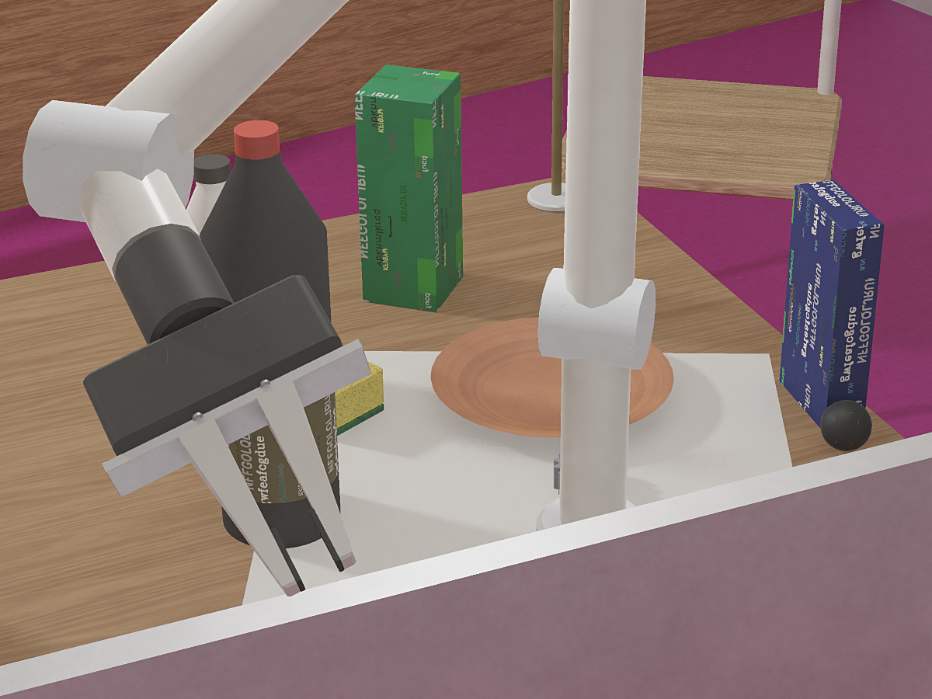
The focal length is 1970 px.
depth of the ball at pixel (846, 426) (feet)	5.0
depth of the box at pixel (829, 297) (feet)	5.0
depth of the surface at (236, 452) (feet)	4.6
